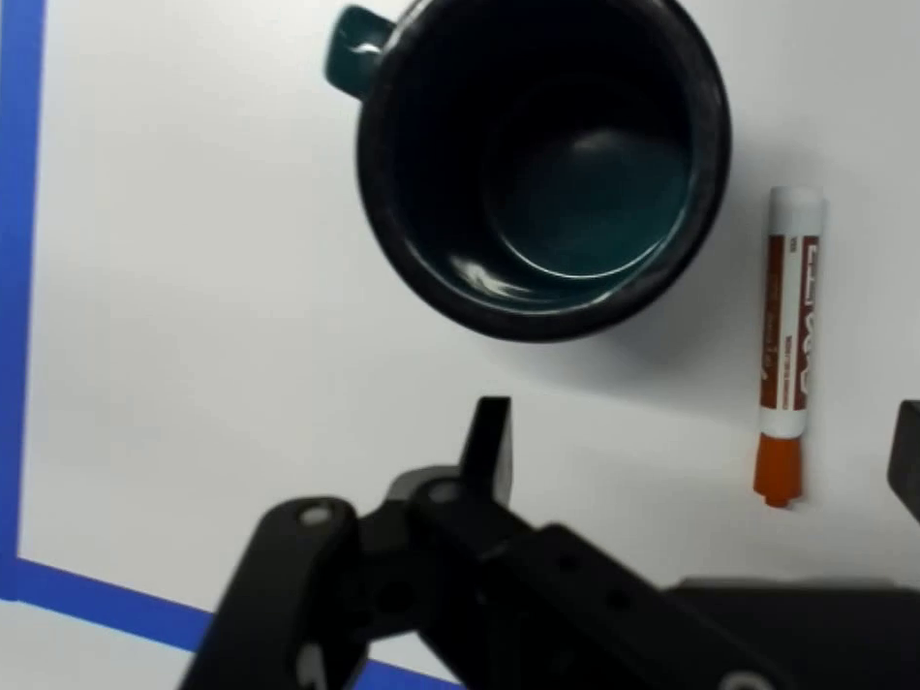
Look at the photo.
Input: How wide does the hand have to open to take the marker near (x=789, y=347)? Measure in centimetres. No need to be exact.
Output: 2 cm
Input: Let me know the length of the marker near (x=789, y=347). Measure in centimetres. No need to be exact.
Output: 12 cm
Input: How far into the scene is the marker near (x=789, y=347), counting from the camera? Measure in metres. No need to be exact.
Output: 0.26 m
